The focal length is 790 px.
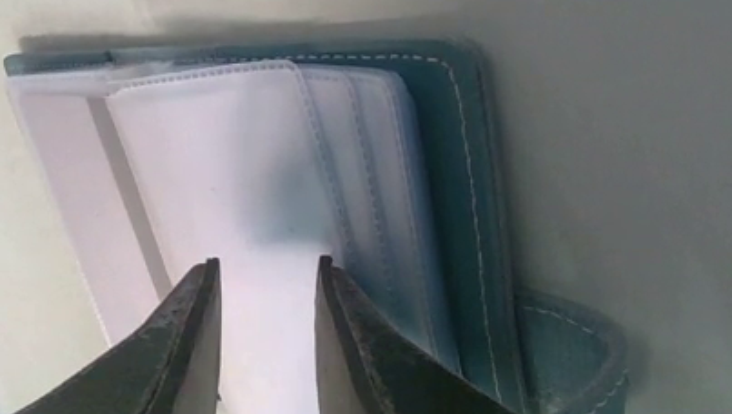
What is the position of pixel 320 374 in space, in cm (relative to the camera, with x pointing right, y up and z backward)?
(-0.9, -3.0, -14.2)

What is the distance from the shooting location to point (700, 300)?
10.6cm

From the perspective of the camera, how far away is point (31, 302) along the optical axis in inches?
12.62

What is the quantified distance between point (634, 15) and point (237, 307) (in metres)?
0.11

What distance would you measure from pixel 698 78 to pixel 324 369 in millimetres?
74

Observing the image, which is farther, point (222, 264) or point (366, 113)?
point (222, 264)

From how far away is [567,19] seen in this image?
0.330 feet

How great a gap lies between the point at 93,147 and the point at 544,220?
0.12m

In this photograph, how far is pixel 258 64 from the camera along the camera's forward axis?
13.7cm

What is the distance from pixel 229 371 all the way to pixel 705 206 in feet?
0.40

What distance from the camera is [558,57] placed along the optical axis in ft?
0.34

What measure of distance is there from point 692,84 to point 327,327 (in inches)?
2.53

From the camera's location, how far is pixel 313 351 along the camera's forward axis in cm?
16.4

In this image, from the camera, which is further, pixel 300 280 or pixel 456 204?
pixel 300 280

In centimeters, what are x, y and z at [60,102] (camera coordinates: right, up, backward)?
(-7.6, 2.6, -18.5)

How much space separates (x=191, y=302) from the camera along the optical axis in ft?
0.38

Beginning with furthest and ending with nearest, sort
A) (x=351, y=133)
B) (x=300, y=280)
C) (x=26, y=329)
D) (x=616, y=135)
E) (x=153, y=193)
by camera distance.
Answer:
(x=26, y=329)
(x=153, y=193)
(x=300, y=280)
(x=351, y=133)
(x=616, y=135)

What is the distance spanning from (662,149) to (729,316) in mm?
23

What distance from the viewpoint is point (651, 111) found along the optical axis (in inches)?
3.90

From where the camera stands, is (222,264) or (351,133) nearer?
(351,133)

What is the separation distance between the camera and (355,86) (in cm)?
12.2

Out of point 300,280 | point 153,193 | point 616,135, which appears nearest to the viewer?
point 616,135

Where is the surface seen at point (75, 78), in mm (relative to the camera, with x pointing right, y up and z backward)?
(-69, 30, -178)
